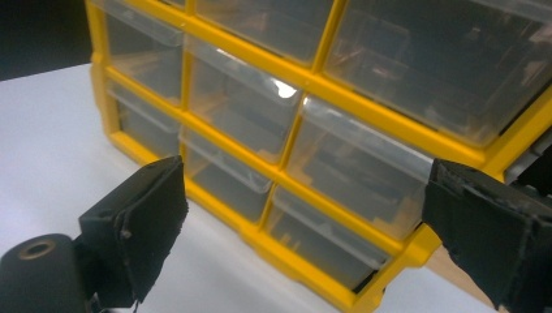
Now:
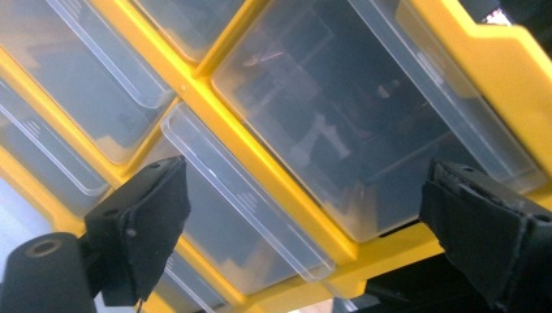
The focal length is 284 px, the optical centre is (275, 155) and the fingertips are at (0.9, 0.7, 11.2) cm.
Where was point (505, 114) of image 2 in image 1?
out of view
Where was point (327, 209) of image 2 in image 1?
[444, 132]
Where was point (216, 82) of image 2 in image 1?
[329, 72]
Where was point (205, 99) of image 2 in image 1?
[323, 85]
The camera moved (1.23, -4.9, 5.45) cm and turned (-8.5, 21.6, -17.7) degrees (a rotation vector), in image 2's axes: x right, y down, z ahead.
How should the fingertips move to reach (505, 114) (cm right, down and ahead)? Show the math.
In image 1: out of view, so can't triangulate
Depth ~ 8.7 cm
Right of the camera = (x - centre x) * depth / focal length = (505 - 275) * 8.7 / 284 = 7.0 cm
Down from the camera = (y - centre y) * depth / focal length = (114 - 155) * 8.7 / 284 = -1.3 cm
Offset = (right, down, depth) - fingertips = (7.0, -1.3, 8.7) - (0.9, 0.7, 11.2) = (6.1, -2.0, -2.5) cm
Between the fingers? no
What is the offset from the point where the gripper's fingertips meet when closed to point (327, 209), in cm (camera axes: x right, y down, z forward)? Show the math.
In image 1: (444, 132)
Lens distortion: small
Without the rotation = (444, 132) rotated by (8.5, -21.6, 17.7) degrees = (328, 126)
Parallax in y = 126 - 209 = -83 px
Pixels from centre = 126 - 155 = -29 px
Depth = (focal length * move down - pixels from centre * move ahead) / parallax = (284 * (-4.9) - (-29) * 5.45) / (-83) = (-1391.6 - (-158.05)) / (-83) = -1233.55 / (-83) = 14.9 cm
Right of the camera = (x - centre x) * depth / focal length = (327 - 275) * 14.9 / 284 = 2.7 cm
Down from the camera = (y - centre y) * depth / focal length = (209 - 155) * 14.9 / 284 = 2.8 cm
Offset = (right, down, depth) - fingertips = (2.7, 2.8, 14.9) - (0.9, 0.7, 11.2) = (1.8, 2.1, 3.7) cm
Between the fingers? no
